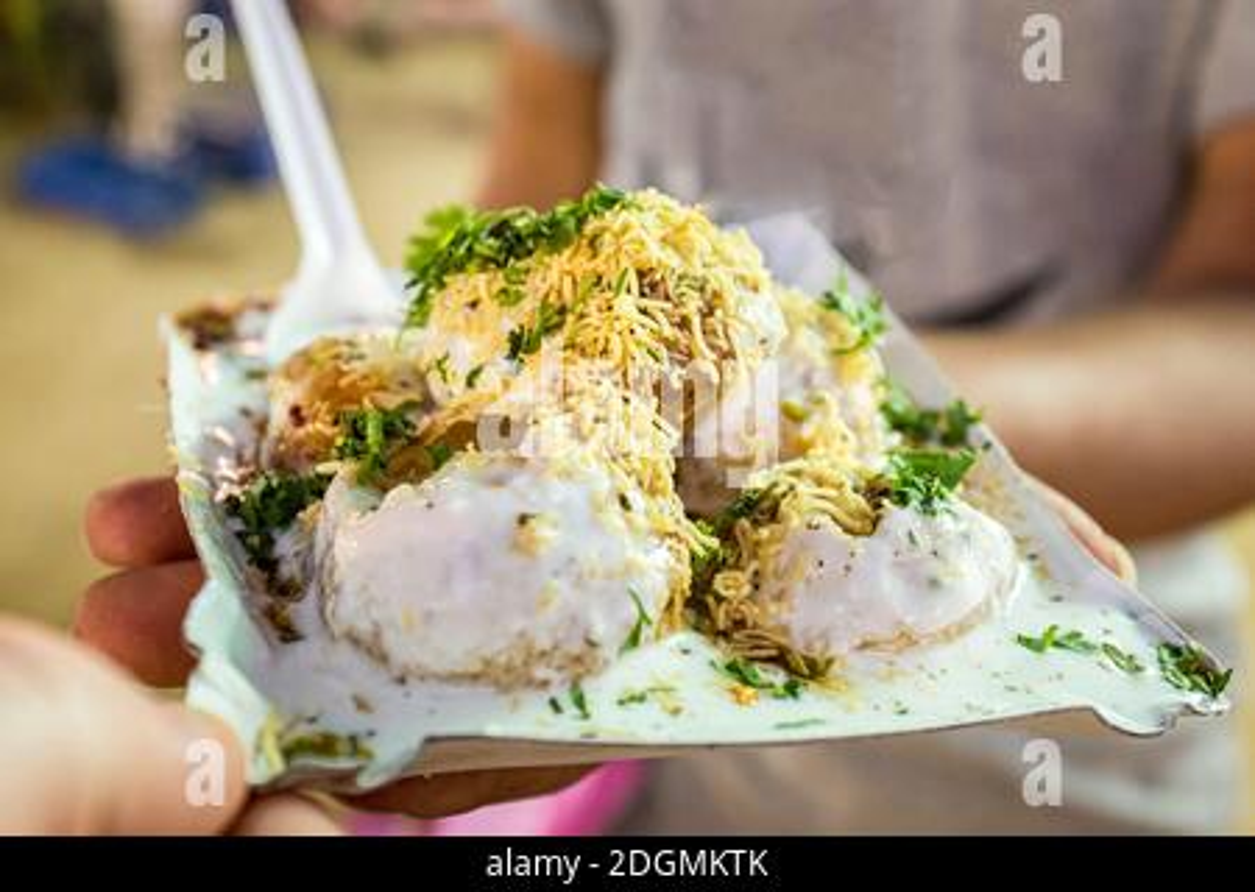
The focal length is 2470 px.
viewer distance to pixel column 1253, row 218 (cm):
57.0
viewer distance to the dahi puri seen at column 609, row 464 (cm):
38.3
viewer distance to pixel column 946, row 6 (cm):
56.4
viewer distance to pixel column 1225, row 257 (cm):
57.4
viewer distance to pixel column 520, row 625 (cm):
37.1
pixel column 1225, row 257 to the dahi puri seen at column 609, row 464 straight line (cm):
24.1
